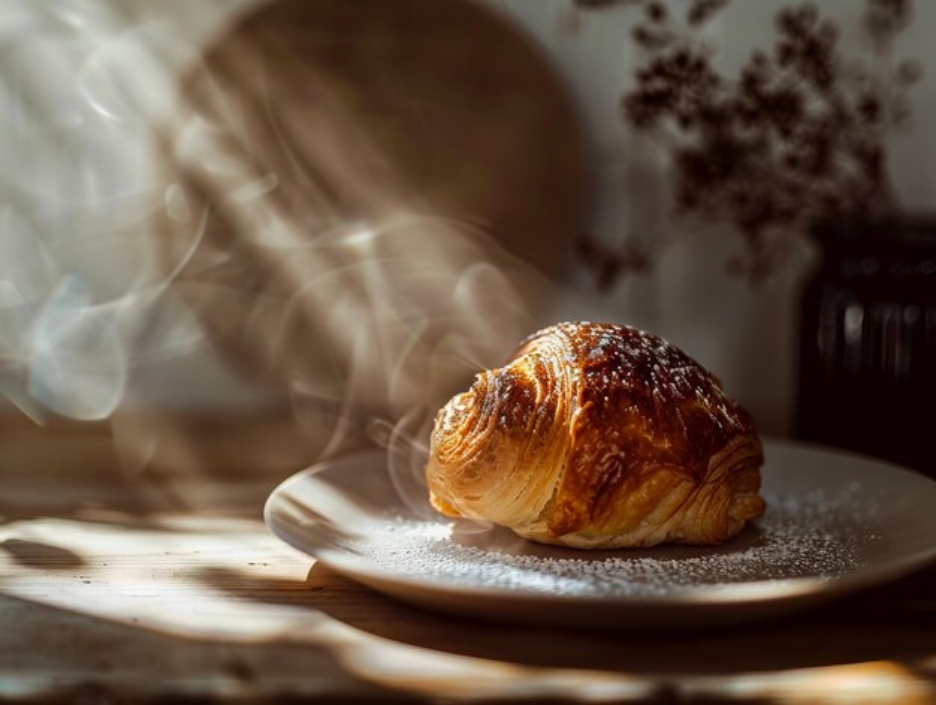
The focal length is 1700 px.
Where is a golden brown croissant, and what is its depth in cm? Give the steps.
Pixel: (597, 443)
Edge pixels: (432, 434), (761, 455)
Size in pixels = sqrt((761 - 432)**2 + (455 - 434)**2) = 330 px
Real size ~ 10.5 cm
Depth = focal length * real size / size in pixels = 1700 * 10.5 / 330 = 54.1 cm
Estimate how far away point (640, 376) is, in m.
0.55
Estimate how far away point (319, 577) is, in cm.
53.6
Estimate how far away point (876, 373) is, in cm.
68.9
